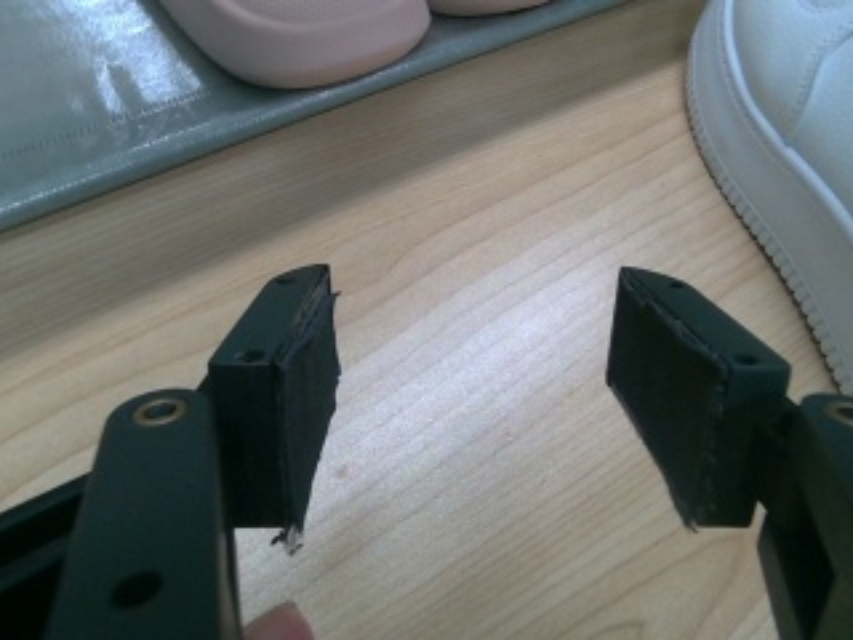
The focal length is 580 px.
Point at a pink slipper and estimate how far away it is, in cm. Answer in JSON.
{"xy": [286, 44], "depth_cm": 19.6}
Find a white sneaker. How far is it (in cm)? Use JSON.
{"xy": [846, 86], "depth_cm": 18.5}
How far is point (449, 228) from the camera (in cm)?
20.3
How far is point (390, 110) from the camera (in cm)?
22.8
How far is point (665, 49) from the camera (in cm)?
27.1
